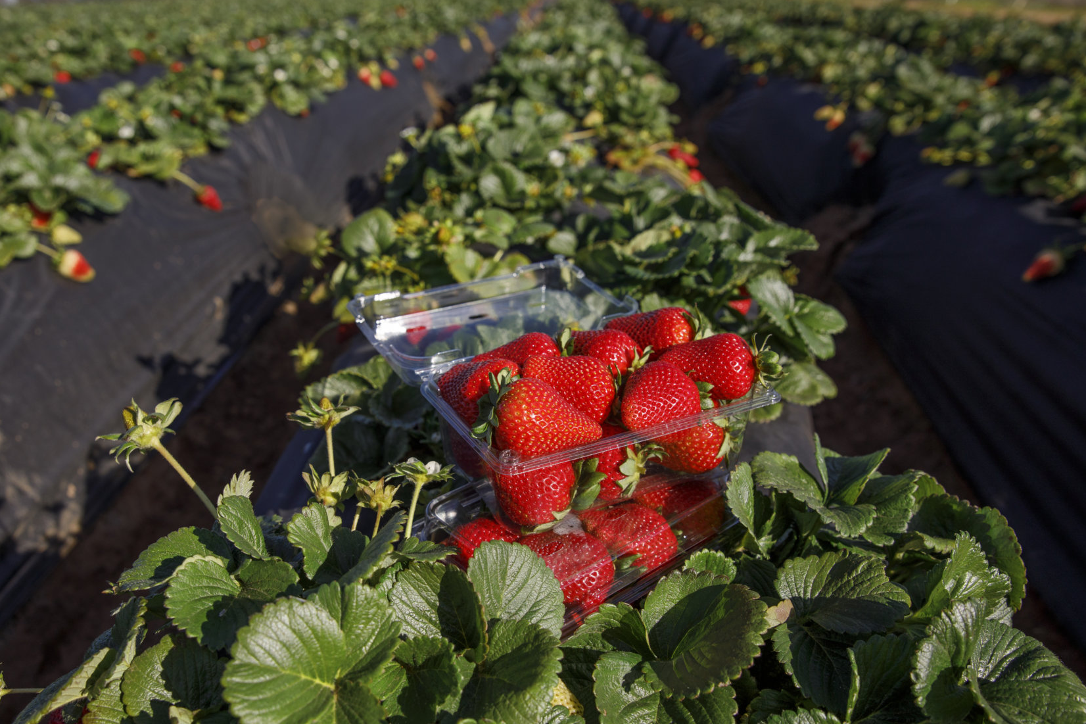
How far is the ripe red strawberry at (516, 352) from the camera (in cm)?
36.0
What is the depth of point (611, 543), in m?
0.358
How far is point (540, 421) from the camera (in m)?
0.306
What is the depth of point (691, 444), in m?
0.351
